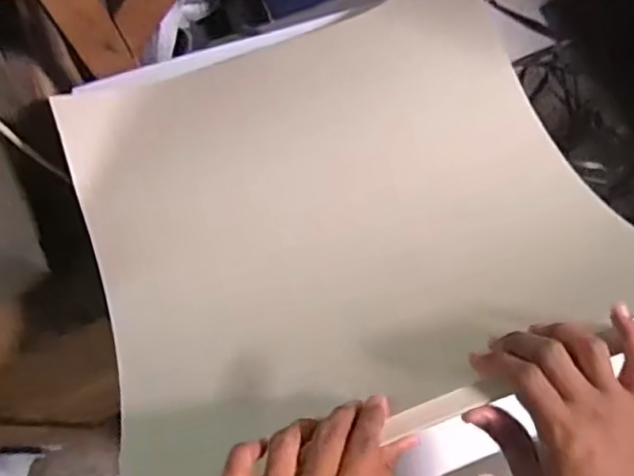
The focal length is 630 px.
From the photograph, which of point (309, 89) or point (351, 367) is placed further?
point (309, 89)

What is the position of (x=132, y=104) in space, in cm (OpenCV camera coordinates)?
(-16.7, -12.1, 60.1)

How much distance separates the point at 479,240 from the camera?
0.58 m

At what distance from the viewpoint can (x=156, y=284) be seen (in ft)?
1.87

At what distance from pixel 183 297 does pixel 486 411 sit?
291 mm

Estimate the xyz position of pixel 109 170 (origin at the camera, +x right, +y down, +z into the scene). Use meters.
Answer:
(-0.186, -0.060, 0.591)

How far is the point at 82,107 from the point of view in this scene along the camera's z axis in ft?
1.97

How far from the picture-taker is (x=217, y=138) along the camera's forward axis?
0.62 m

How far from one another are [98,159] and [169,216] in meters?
0.08

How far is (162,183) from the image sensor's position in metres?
0.60

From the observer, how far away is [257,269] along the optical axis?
596 mm

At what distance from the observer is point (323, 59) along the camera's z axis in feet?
2.09

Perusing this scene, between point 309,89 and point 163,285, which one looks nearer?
point 163,285

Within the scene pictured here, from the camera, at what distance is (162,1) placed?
72.6cm

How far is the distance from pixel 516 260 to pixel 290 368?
22.8 cm

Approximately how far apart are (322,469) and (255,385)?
0.19 m

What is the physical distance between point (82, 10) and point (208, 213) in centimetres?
29.2

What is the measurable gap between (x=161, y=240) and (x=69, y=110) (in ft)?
0.48

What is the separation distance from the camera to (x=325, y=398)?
549mm

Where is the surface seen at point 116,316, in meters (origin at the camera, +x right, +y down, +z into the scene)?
(-0.175, 0.071, 0.569)
